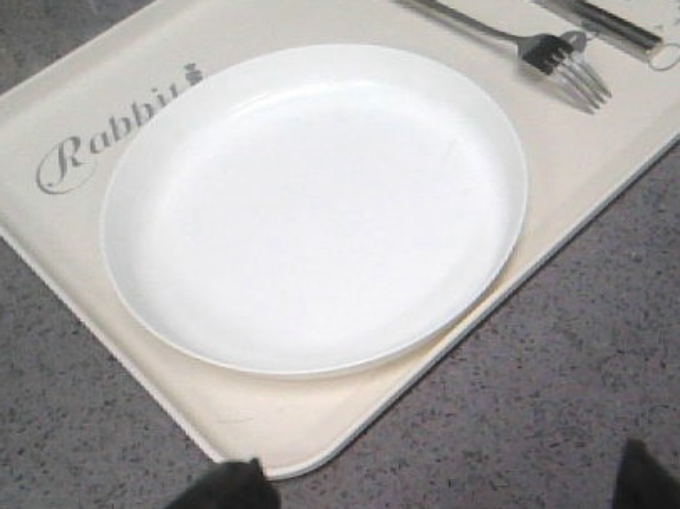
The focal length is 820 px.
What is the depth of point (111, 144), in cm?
40.6
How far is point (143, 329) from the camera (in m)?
0.34
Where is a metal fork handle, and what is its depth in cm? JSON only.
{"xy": [458, 14], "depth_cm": 43.2}
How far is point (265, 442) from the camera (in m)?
0.31
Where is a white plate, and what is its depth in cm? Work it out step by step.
Position in the image: (319, 206)
Edge pixels: (103, 210), (523, 210)
Apparent size = 523 − 103 = 420 px
True size ≈ 18.2 cm
Depth = focal length × true size / apparent size = 820 × 18.2 / 420 = 35.5 cm
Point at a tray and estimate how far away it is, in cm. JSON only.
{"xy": [32, 159], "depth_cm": 40.4}
